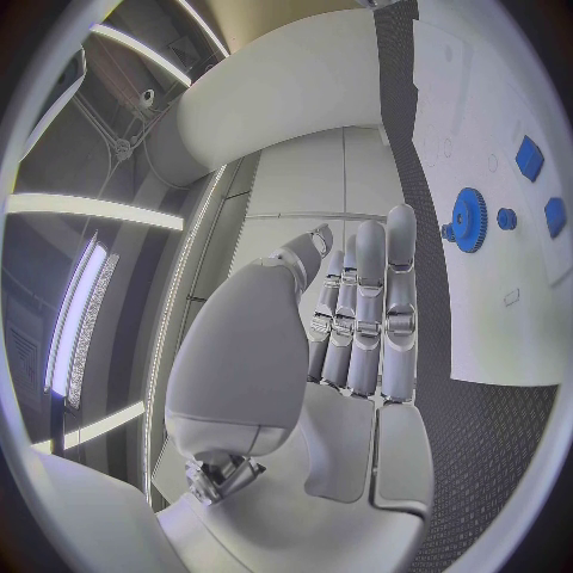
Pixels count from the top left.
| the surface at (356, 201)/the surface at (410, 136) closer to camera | The surface at (410, 136) |
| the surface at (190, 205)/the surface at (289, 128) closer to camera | The surface at (289, 128) |
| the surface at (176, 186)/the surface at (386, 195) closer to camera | The surface at (386, 195) |
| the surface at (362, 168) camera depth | 102.7 cm |
